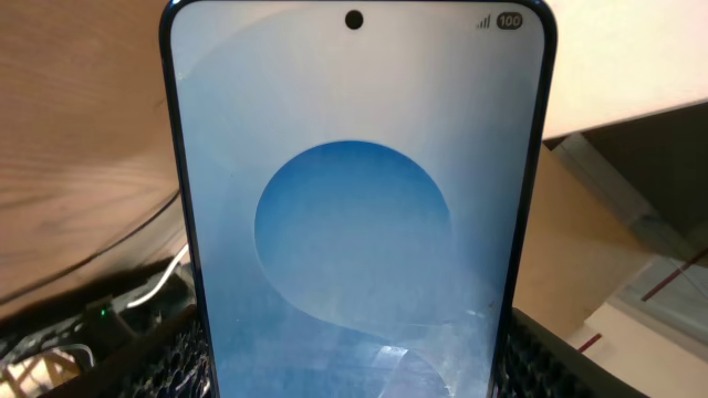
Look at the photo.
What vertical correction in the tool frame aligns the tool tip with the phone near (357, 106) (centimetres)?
5.7 cm up
